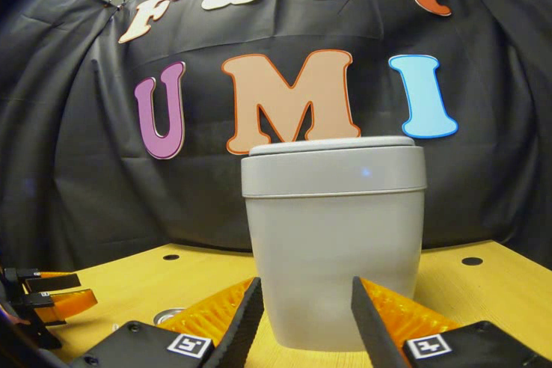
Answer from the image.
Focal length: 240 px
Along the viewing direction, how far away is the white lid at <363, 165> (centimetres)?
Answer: ~21.3 cm
